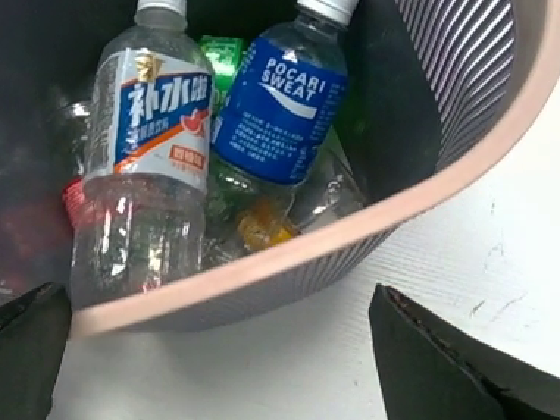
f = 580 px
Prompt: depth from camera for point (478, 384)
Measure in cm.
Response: 8.7 centimeters

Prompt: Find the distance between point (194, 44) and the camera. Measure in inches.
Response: 13.3 inches

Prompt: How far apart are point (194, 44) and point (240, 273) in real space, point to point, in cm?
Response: 22.5 centimeters

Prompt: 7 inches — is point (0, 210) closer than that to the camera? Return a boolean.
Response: False

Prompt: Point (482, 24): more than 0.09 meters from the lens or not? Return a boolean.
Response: True

